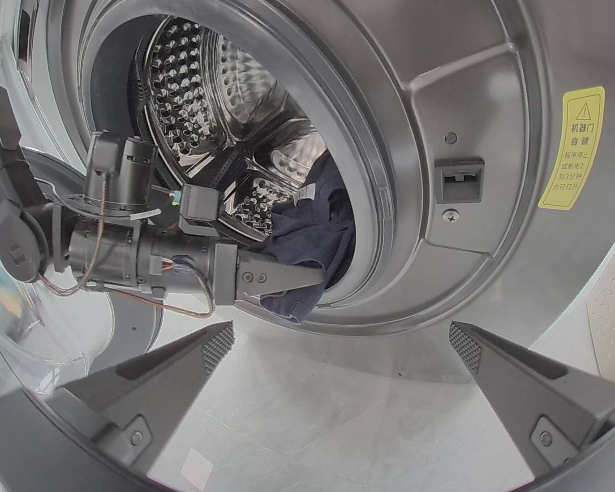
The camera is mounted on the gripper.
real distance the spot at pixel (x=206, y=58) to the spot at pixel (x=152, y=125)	24.3 cm
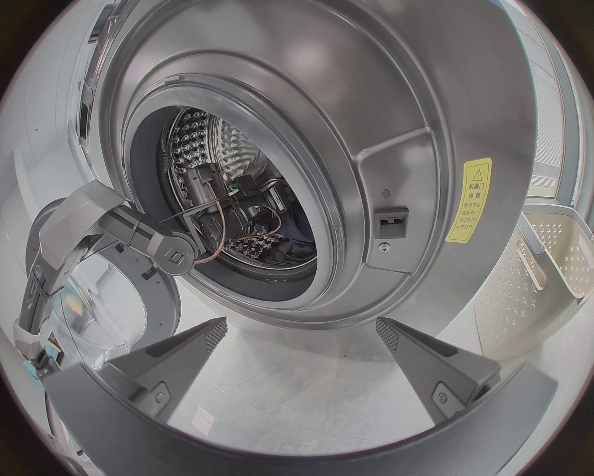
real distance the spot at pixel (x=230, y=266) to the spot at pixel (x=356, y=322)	26.3 cm
